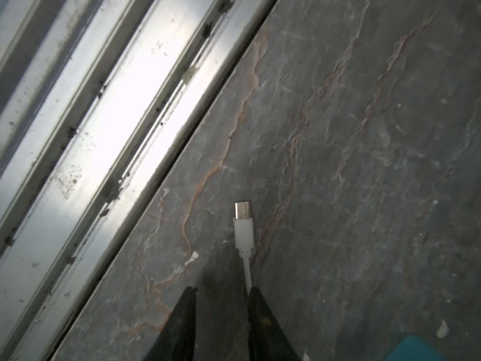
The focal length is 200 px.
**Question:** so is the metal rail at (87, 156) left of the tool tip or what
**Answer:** Yes.

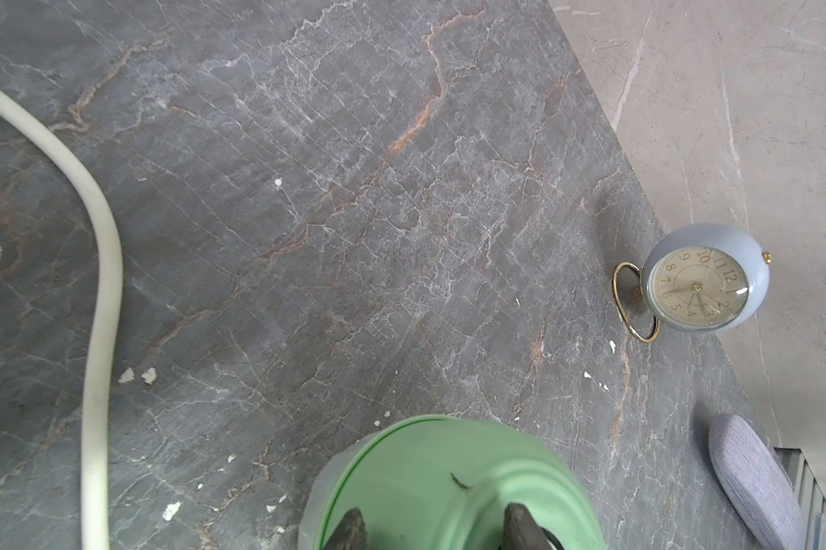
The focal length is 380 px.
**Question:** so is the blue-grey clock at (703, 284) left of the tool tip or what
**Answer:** No.

